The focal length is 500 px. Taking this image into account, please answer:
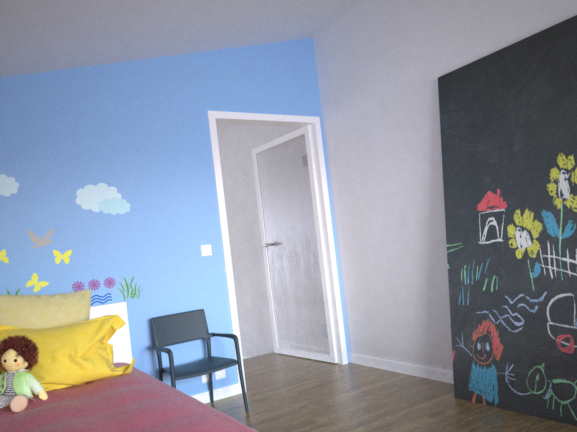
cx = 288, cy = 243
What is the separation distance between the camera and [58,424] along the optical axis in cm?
188

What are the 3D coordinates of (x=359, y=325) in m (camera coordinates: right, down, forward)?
(0.59, 0.68, 4.14)

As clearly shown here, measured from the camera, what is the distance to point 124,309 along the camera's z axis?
324 cm

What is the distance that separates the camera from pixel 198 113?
146 inches

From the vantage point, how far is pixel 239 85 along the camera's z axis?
390cm

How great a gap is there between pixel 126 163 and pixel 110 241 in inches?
21.2

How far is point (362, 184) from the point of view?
3953 mm

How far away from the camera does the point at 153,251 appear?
11.3 feet

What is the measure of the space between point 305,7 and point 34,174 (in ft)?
7.00

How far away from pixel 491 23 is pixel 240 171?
10.9 feet

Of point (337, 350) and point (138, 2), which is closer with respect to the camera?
point (138, 2)

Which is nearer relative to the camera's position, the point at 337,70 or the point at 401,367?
the point at 401,367

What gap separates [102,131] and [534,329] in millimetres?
2891

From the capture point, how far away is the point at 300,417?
9.97 feet

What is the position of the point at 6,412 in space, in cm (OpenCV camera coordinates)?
(-122, 73, 216)

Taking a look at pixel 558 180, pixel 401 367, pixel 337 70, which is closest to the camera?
pixel 558 180

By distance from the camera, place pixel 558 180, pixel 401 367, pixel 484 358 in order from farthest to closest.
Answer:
pixel 401 367 → pixel 484 358 → pixel 558 180

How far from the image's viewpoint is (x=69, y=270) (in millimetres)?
3156

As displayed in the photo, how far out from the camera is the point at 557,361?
2.53 metres

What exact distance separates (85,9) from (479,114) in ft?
7.30

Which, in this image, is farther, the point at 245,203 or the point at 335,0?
the point at 245,203

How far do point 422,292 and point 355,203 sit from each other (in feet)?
3.07

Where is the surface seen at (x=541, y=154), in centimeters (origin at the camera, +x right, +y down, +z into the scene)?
(132, -46, 261)
